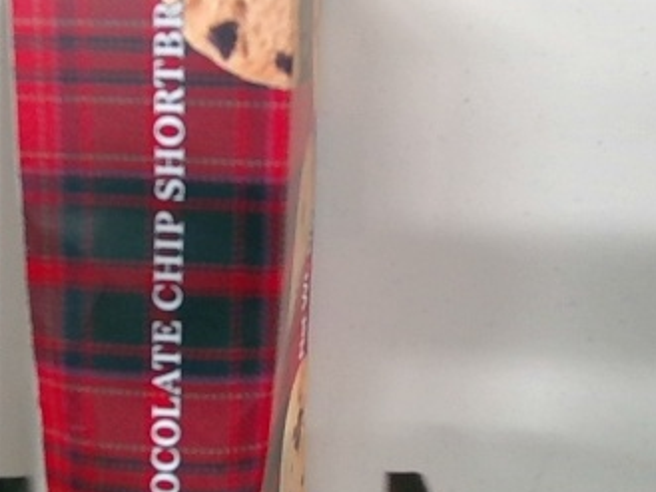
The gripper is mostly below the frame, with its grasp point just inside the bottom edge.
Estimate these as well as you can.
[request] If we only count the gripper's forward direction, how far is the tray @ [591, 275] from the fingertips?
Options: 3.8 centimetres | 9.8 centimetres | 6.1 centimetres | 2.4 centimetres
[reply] 3.8 centimetres
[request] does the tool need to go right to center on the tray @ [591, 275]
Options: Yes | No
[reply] Yes
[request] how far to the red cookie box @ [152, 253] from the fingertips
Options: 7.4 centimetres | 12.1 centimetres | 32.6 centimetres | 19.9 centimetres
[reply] 7.4 centimetres
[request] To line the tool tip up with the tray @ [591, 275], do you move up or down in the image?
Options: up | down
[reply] up
